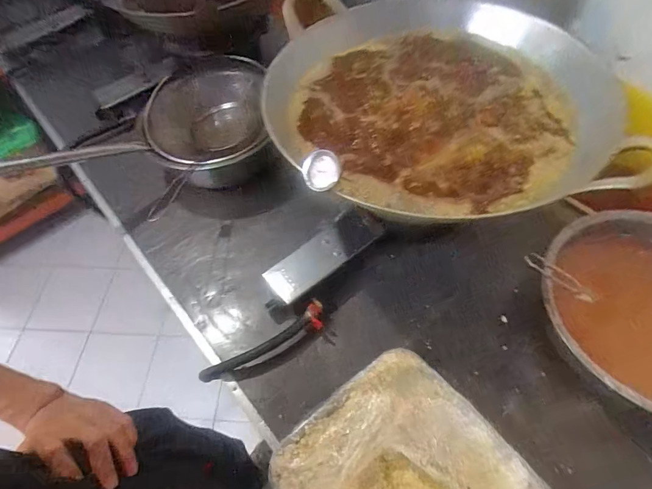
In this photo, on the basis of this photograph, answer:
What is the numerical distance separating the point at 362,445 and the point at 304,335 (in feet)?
0.724

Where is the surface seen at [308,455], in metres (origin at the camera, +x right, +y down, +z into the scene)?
(-0.026, 0.306, 0.555)

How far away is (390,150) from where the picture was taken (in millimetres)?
596

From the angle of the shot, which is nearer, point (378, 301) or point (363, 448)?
point (363, 448)

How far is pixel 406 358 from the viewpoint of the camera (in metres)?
0.614

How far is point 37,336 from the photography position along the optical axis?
5.140 ft

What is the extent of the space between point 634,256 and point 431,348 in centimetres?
36.7

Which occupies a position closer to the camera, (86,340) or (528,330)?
(528,330)

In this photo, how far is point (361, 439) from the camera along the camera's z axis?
1.743 ft

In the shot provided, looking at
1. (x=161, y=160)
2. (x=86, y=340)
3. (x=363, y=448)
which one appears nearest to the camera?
(x=363, y=448)

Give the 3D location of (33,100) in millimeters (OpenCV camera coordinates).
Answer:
(-883, -435, 1155)

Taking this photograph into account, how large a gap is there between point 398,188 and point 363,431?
350 millimetres

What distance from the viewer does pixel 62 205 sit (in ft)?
5.305

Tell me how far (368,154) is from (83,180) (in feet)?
2.569

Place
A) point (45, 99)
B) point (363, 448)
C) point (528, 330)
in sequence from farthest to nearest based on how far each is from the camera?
point (45, 99), point (528, 330), point (363, 448)

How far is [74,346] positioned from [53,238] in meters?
0.484

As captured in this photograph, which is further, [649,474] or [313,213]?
[313,213]

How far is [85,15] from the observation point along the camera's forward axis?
100.5cm

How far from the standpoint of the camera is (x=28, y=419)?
0.418 m

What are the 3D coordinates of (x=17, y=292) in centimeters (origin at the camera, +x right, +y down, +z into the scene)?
(-144.3, 22.4, 179.2)

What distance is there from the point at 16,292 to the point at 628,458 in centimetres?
226.3

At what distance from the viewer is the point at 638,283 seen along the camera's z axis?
2.081 feet

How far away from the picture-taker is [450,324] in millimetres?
705
